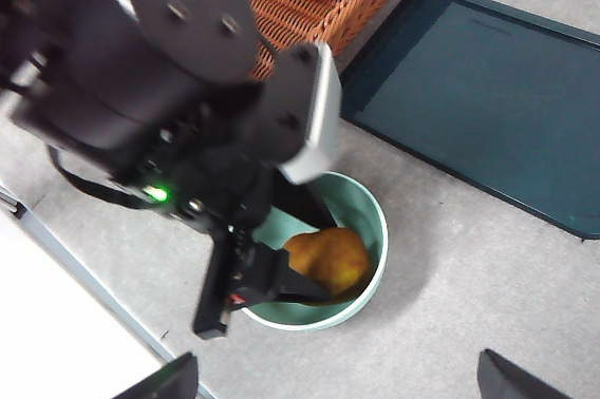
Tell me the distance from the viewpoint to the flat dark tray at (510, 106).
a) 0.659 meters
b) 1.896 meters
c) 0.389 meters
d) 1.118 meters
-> c
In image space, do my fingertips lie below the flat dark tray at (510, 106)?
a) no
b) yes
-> b
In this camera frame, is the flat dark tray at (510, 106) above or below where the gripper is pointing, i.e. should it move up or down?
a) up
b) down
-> a
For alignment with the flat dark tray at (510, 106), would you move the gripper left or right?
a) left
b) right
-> b
